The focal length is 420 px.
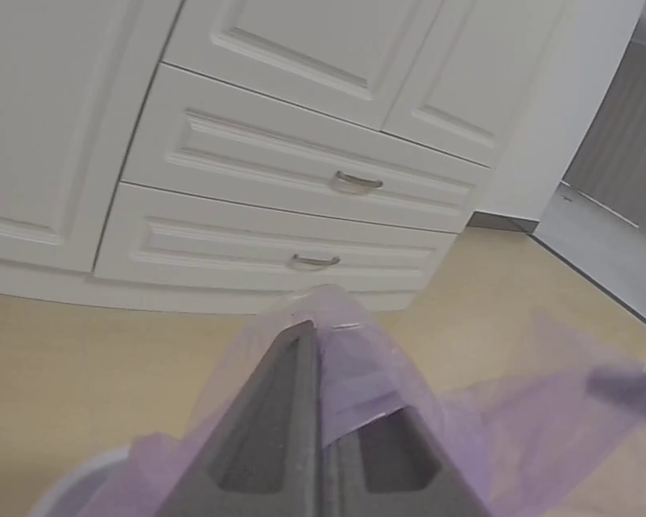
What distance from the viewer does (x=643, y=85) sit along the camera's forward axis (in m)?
5.07

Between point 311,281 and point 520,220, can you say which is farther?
point 520,220

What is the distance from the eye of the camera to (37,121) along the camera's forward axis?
447 mm

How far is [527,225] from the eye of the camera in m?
2.47

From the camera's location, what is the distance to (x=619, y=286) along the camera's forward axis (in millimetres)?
2285

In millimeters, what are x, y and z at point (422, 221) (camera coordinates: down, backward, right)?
(-77, -934, 222)

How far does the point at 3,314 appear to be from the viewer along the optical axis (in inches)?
22.78

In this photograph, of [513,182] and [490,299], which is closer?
[490,299]

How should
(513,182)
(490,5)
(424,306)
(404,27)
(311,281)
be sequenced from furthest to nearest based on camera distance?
(513,182) > (424,306) > (311,281) > (490,5) > (404,27)

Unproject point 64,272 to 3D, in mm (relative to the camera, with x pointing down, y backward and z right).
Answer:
(44, -619, -407)

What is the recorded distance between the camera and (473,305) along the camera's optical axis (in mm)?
1367

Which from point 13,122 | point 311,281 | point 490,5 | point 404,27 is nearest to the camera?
point 13,122

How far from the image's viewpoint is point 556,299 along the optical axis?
5.625 feet

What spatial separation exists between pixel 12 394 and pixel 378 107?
70.6 cm

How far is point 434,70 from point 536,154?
66.48 inches

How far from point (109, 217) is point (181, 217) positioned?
11.1cm

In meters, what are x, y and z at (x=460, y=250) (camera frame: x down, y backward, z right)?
(-0.019, -1.772, 0.582)

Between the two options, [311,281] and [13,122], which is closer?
[13,122]

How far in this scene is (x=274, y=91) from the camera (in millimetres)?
568

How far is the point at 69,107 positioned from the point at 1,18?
0.14m

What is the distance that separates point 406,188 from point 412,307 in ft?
1.54

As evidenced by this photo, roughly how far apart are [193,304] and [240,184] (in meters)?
0.27

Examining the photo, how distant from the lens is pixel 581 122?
2.13 meters
